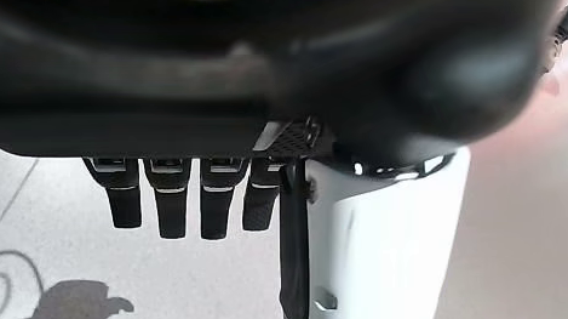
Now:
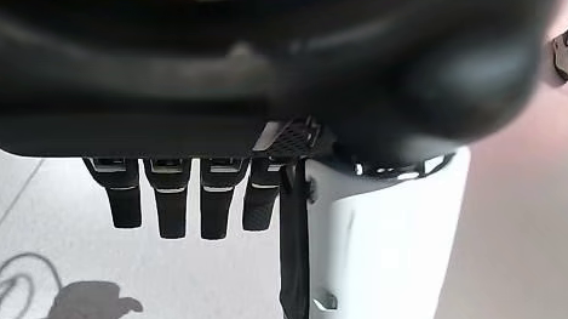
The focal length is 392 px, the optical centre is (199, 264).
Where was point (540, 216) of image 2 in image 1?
[524, 206]
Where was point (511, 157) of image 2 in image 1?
[495, 149]
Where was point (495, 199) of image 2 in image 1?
[482, 190]
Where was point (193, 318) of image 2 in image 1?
[194, 314]
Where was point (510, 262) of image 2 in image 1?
[497, 251]
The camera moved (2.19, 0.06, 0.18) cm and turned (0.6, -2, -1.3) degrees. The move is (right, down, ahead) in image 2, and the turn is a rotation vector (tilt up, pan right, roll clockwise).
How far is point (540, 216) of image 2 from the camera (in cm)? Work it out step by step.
In image 1: (524, 206)
Lens distortion: small
Corrected for the turn = (524, 206) rotated by (-0.6, 2, 1.3) degrees = (549, 216)
Shift in x = 549 − 540 = 9 px, too small to triangulate
Estimated depth ≈ 103.4 cm
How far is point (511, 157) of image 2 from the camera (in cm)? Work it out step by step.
In image 1: (495, 149)
Lens distortion: small
Corrected for the turn = (495, 149) rotated by (-0.6, 2, 1.3) degrees = (519, 157)
Shift in x = 519 − 511 = 8 px, too small to triangulate
Estimated depth ≈ 106.2 cm
